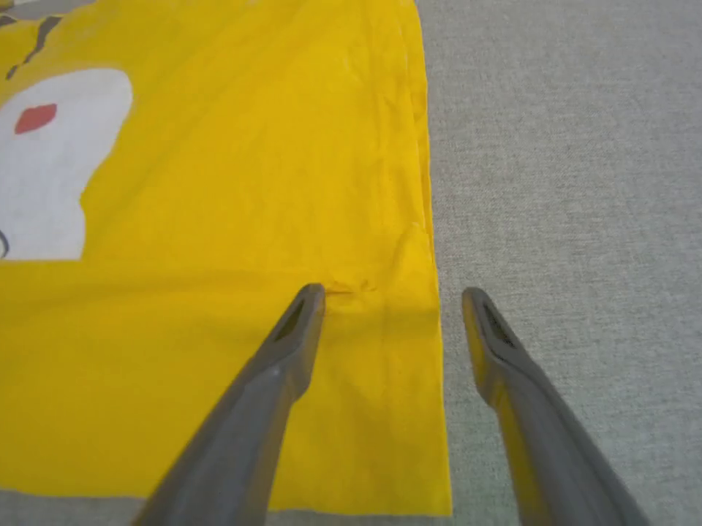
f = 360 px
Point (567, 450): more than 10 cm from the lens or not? no
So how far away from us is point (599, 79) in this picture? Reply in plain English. 15.9 cm from the camera.
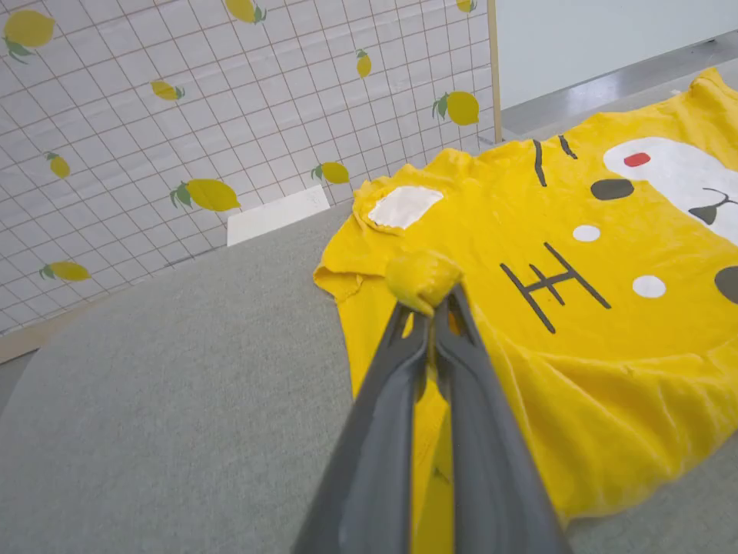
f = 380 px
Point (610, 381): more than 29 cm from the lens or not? no
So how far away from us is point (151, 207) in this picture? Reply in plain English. 82.4 cm from the camera.
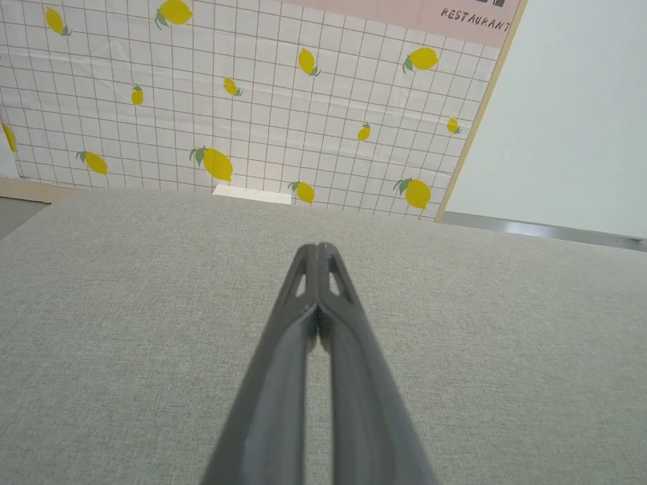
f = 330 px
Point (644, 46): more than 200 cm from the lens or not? no
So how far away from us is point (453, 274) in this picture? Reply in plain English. 36.3 cm from the camera.
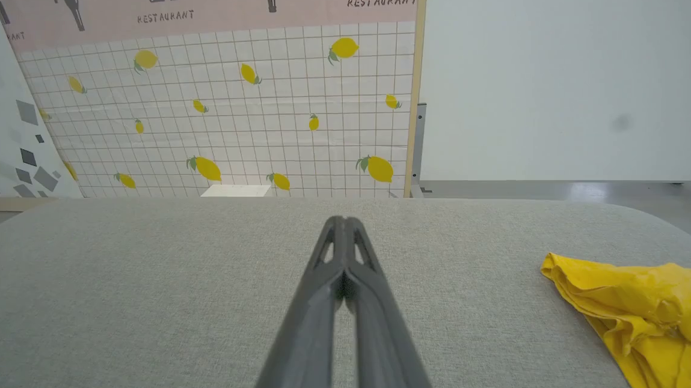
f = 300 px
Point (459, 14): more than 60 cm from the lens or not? yes
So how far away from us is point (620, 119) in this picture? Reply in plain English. 98.7 cm from the camera.
